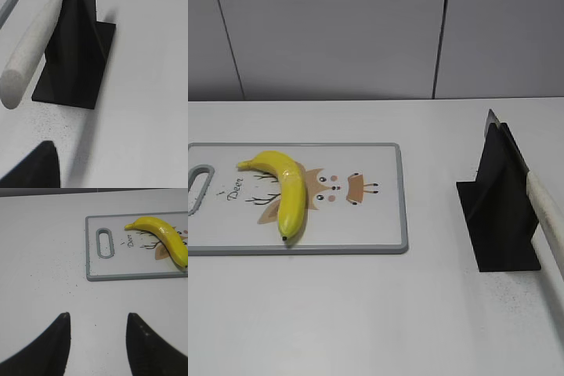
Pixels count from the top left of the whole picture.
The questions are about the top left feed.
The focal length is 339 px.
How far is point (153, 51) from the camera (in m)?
0.491
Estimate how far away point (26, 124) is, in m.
0.402
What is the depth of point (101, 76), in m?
0.451
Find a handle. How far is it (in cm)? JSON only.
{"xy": [31, 48], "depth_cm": 27.3}
